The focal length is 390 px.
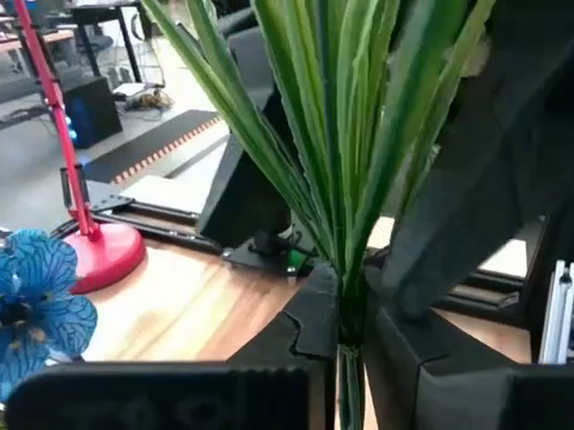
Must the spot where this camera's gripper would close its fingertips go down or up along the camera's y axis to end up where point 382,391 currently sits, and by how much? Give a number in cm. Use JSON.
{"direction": "down", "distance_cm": 2.0}

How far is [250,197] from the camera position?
123mm

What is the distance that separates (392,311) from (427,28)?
58mm

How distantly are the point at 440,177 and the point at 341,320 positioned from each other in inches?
1.61

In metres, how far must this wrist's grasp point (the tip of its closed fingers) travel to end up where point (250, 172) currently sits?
0.047

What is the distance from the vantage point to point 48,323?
9.3cm

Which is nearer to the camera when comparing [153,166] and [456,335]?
[456,335]

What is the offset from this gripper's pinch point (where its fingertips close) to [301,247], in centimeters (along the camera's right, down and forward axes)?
(0.5, 2.9, 47.0)

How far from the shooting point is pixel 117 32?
377.7cm

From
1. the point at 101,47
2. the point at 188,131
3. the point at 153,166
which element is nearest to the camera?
the point at 153,166

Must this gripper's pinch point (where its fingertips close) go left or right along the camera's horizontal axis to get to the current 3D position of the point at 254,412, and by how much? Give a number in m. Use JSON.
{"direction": "left", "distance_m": 0.022}

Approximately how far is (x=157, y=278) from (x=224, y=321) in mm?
151

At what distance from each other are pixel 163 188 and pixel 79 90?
265.6 cm

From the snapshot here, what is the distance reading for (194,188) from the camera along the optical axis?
83.0 cm

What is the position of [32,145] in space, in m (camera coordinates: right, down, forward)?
(-1.995, -0.551, 3.201)

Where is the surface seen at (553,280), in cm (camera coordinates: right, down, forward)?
(28.6, 7.0, 39.1)

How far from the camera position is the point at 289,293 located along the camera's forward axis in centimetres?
54.8

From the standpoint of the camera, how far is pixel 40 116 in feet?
11.540

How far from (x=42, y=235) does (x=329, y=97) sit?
7.5 centimetres

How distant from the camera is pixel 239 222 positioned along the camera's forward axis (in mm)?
122

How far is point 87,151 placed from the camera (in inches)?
116.22

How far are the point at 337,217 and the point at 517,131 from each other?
42 millimetres

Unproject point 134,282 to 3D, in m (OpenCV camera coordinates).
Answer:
(-0.229, 0.103, 0.604)

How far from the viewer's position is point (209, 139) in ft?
9.679

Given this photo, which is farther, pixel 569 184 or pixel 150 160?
pixel 150 160

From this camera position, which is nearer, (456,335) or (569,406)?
(569,406)

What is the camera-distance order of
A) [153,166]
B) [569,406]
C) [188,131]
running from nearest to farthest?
[569,406] < [153,166] < [188,131]
